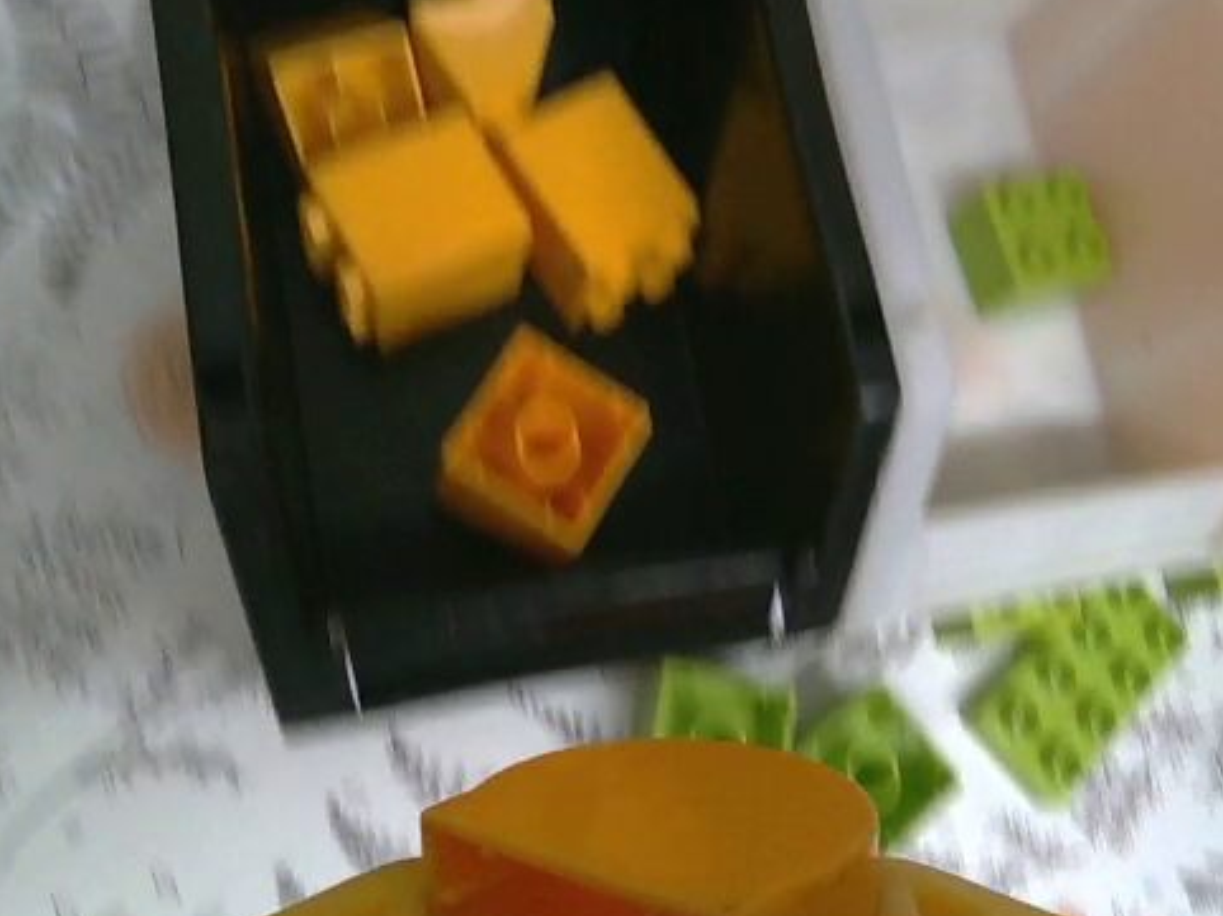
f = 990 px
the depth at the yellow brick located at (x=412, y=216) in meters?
0.212 m

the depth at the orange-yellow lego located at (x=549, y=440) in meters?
0.206 m

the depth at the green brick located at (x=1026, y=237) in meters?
0.264 m

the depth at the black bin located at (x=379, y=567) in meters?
0.228 m

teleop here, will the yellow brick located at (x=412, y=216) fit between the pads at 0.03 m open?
no

